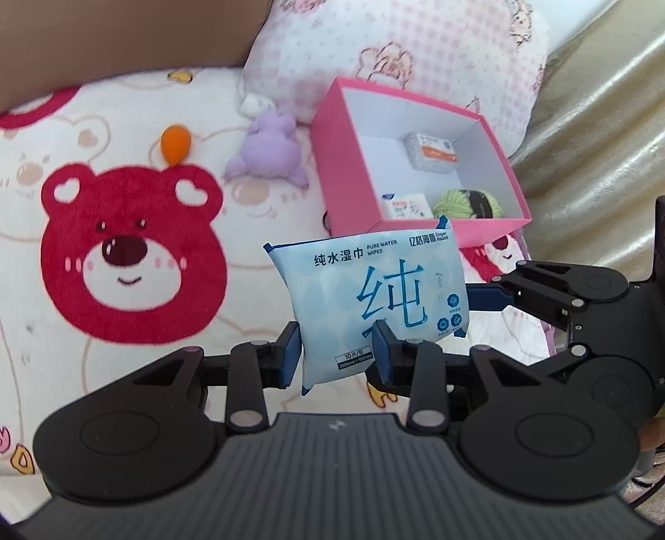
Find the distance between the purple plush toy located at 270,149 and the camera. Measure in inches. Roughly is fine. 14 in
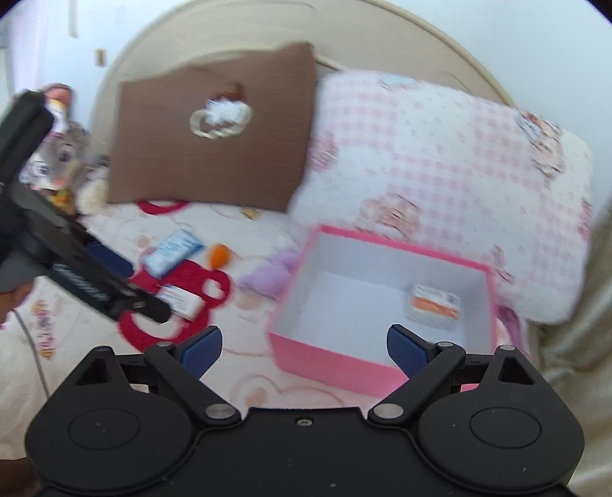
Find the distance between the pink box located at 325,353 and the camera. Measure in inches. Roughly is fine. 12 in
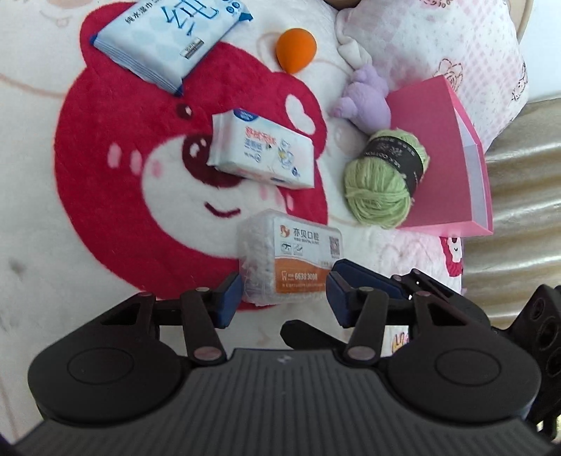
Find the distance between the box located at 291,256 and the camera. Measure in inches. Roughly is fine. 6 in
